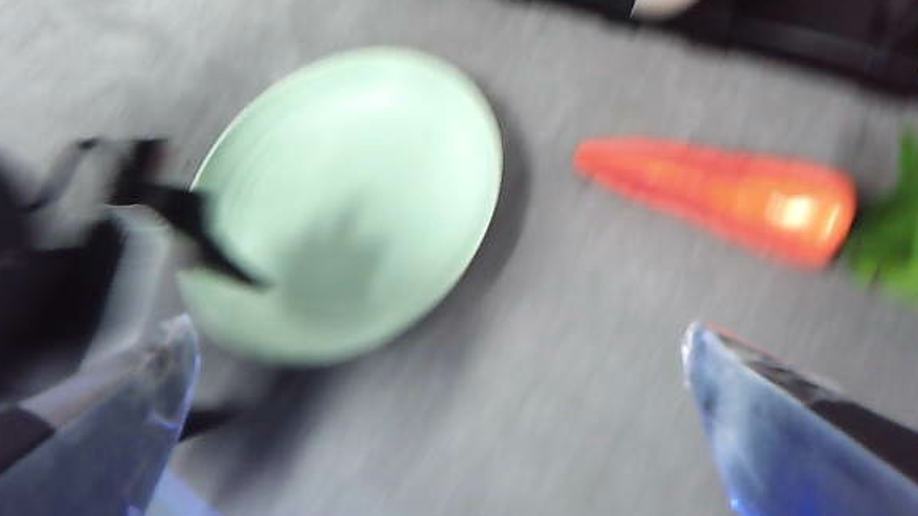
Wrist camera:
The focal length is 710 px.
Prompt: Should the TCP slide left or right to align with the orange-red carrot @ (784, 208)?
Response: right

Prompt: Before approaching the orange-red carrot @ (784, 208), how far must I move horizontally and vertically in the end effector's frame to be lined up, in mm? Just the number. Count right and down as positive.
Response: 153, 46

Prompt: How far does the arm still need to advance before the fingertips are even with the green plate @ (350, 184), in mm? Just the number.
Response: 303

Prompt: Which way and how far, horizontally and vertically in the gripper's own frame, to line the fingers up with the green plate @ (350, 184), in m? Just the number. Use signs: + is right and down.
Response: -0.059, 0.076

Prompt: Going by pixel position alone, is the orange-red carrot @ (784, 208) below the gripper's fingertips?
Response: no

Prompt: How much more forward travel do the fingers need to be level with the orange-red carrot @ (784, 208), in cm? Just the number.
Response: 18.6

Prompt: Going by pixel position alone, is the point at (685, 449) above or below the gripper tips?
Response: below

